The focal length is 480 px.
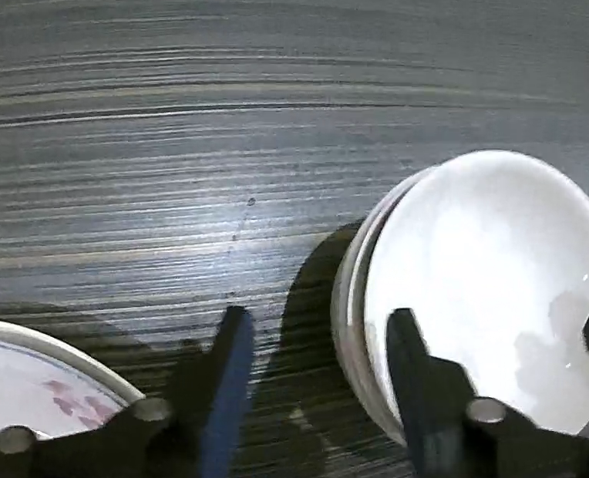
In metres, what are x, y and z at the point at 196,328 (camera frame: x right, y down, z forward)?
(-0.044, 0.041, 0.206)

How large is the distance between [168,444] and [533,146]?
28.2 cm

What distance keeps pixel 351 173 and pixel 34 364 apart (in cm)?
17.1

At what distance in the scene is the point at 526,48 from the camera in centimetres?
28.7

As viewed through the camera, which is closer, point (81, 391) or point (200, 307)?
point (81, 391)

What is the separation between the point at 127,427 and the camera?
77 millimetres

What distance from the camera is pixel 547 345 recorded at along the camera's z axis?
17.0 centimetres

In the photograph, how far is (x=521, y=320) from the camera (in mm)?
172

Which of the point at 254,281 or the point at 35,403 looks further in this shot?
the point at 254,281

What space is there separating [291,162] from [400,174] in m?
0.060

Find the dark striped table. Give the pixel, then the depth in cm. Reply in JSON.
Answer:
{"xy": [170, 85], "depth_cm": 21.7}

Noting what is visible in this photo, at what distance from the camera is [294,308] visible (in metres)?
0.219

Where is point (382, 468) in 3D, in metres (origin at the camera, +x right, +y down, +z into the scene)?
(0.043, 0.119, 0.220)

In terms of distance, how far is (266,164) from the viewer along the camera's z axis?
0.225 metres

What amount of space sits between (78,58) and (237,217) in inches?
4.51

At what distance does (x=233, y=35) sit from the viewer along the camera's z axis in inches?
9.03

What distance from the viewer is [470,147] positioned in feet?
0.851

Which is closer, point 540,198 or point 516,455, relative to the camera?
point 516,455
